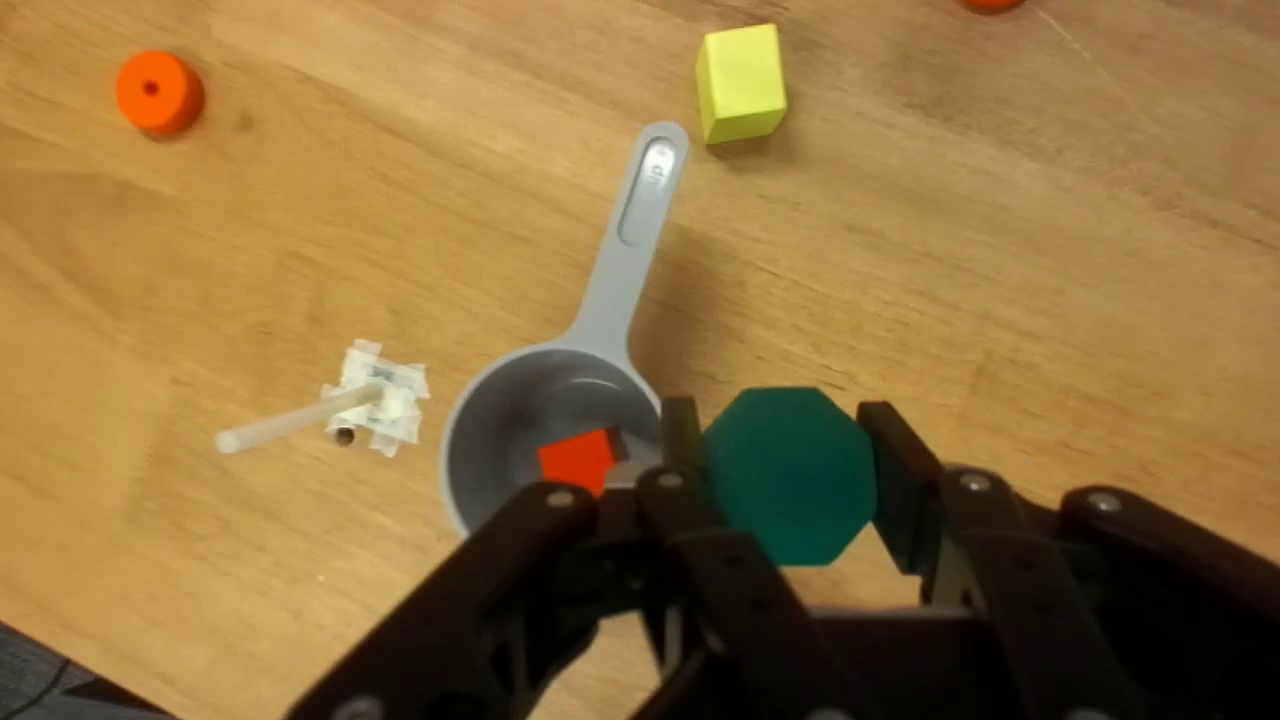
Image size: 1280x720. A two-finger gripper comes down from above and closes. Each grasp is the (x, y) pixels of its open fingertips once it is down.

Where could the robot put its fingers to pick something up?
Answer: [[230, 410], [346, 431]]

